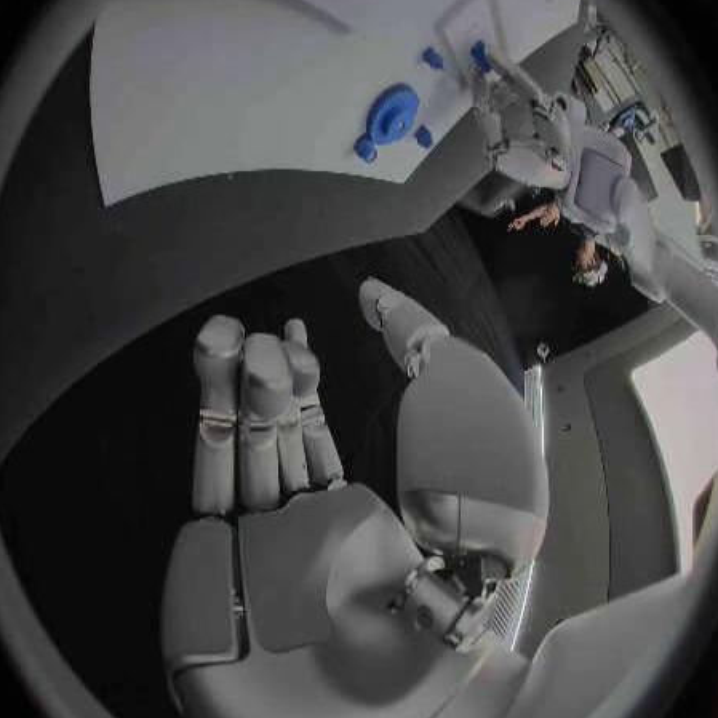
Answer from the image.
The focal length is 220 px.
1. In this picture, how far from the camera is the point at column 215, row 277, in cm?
~23.1 cm
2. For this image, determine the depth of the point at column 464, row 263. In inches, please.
~77.4 in
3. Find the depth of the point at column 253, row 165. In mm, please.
~139 mm
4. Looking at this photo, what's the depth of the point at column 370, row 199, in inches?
~12.7 in
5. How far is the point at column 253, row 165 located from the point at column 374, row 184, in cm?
~20.6 cm
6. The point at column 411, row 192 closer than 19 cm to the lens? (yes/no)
no
